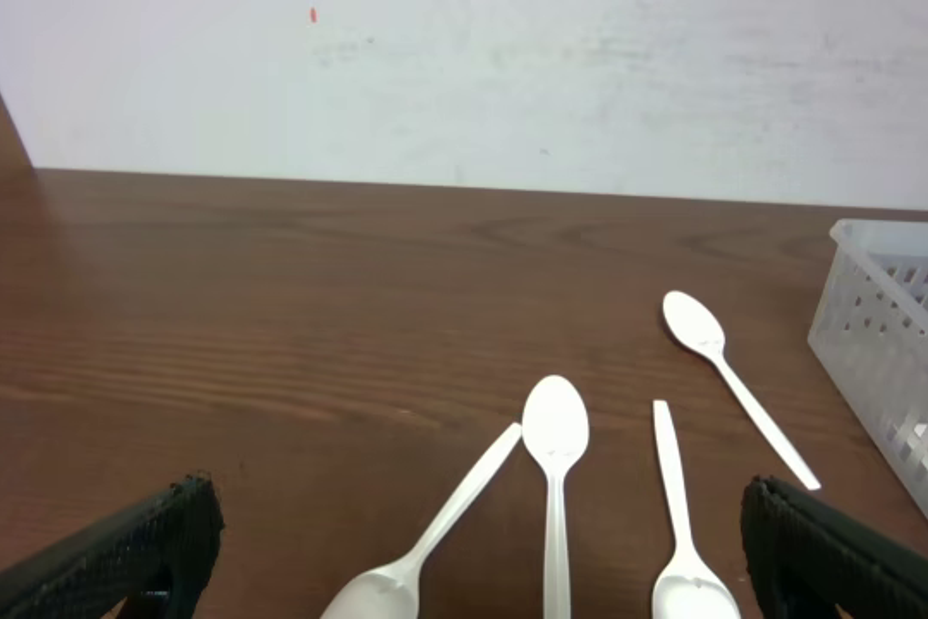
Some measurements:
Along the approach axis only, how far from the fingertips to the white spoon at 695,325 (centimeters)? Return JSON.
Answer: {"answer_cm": 27.9}
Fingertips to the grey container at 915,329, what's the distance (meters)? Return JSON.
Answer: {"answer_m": 0.289}
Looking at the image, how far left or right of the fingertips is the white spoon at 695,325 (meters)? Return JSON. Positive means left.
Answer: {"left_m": -0.156}
